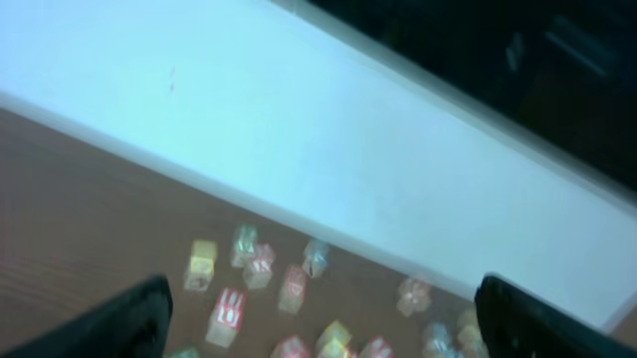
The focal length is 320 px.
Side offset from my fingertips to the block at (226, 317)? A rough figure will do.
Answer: left 11 centimeters
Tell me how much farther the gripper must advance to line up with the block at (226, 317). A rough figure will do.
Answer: 19 centimeters
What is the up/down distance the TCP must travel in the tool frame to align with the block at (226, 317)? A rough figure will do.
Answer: down 23 centimeters
